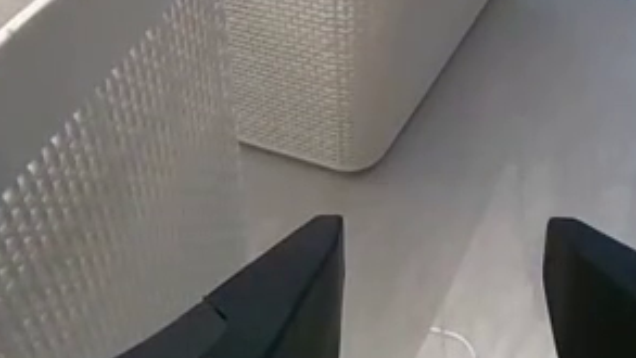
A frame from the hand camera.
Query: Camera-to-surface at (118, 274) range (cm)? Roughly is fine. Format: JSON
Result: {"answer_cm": 18}
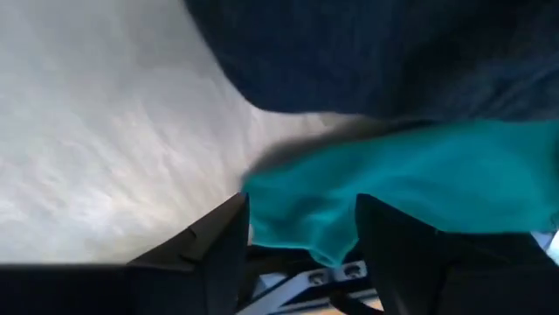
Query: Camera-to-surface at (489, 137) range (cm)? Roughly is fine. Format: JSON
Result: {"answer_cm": 12}
